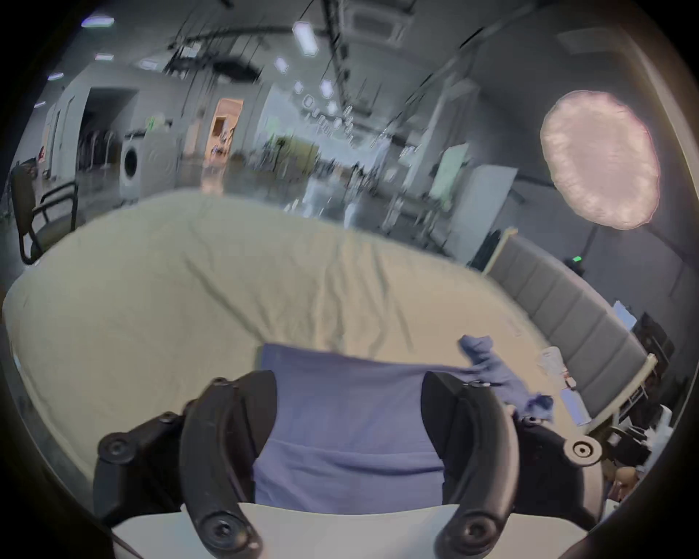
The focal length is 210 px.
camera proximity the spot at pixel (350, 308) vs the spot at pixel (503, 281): the spot at pixel (350, 308)
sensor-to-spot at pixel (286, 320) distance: 37.8 cm
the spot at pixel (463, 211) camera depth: 320.6 cm
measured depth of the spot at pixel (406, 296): 63.1 cm
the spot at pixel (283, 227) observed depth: 77.3 cm
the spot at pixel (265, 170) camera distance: 530.9 cm
